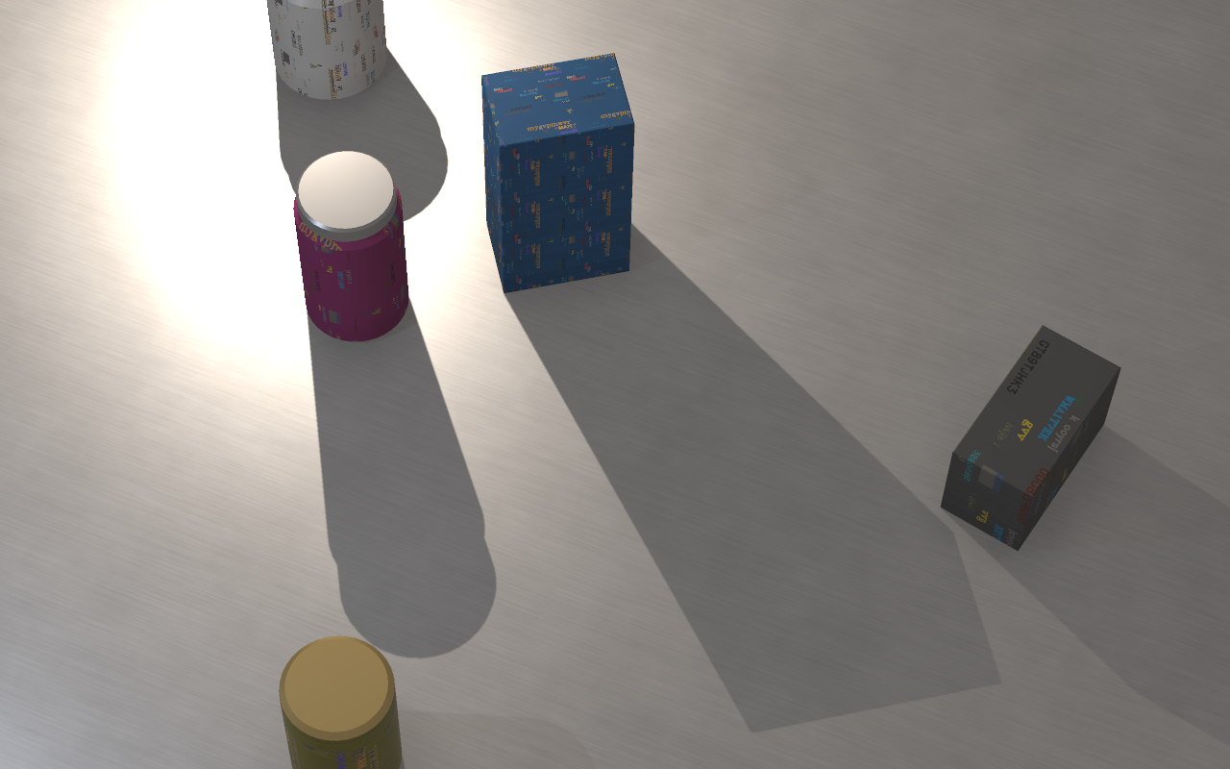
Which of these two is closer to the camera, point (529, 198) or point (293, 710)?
point (293, 710)

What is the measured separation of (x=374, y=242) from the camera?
206.4cm

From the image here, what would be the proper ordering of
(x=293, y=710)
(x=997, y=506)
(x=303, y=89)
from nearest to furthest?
(x=293, y=710) → (x=997, y=506) → (x=303, y=89)

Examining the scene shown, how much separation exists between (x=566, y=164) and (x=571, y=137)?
31 millimetres

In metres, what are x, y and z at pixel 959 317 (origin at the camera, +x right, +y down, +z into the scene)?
(0.253, -0.049, 2.187)

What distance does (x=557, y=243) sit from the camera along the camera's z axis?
7.058 ft

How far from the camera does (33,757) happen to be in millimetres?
1990

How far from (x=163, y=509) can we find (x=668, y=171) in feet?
1.52

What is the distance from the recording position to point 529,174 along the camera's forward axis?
2.07m

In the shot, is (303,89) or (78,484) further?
(303,89)

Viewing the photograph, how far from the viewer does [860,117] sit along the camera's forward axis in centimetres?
228.2

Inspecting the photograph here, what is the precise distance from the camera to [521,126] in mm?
2046

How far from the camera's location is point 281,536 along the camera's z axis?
6.829ft

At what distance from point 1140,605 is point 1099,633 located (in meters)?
0.04

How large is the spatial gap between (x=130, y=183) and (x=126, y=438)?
22.4cm

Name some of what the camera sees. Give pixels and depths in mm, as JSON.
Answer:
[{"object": "can", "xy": [340, 706], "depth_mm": 1893}, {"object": "jar", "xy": [352, 246], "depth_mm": 2061}]

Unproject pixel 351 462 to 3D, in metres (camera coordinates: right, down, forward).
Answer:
(-0.187, 0.056, 2.114)

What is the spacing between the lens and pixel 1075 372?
81.55 inches
